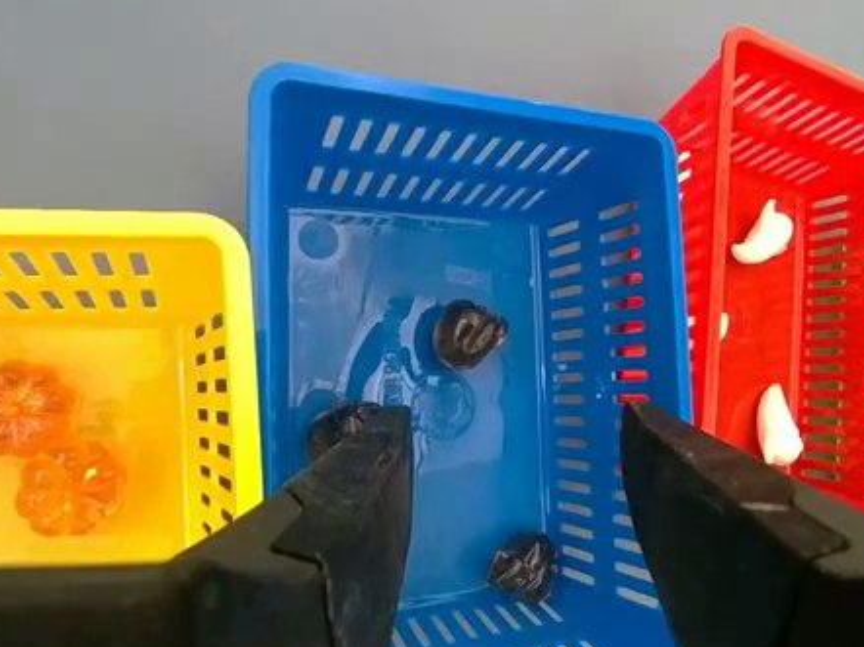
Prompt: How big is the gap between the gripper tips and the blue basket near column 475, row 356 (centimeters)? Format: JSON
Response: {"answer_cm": 9.0}

